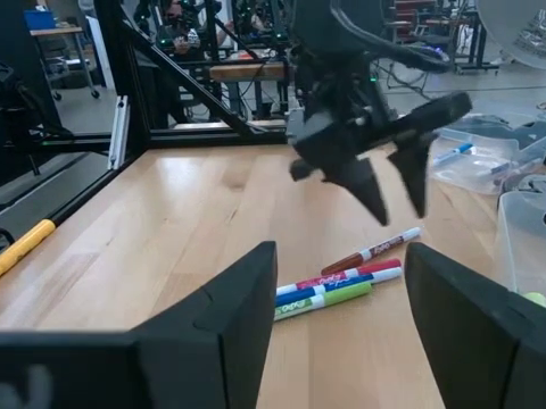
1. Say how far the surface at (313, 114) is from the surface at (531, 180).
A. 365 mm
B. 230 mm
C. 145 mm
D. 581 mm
A
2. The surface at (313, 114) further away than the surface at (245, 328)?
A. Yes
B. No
A
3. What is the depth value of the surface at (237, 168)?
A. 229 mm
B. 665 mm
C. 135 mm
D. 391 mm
B
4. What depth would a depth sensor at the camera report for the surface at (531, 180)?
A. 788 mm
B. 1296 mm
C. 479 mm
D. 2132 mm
C
